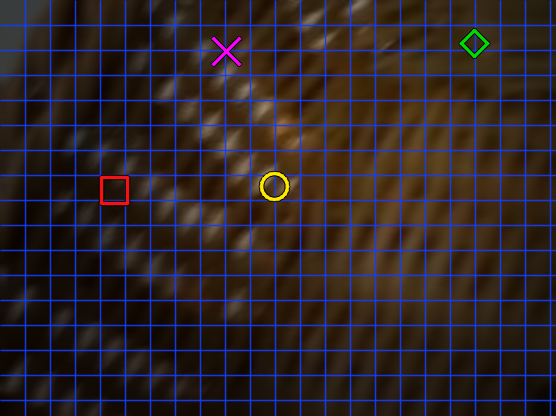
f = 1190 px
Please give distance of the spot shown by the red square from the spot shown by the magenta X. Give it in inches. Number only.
1.2

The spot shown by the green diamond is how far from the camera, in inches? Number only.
8.5

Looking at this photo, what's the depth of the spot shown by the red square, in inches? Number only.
7.4

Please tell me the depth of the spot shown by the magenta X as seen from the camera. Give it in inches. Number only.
7.8

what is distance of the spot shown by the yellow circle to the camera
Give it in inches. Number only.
8.4

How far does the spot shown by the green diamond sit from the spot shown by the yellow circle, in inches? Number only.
1.8

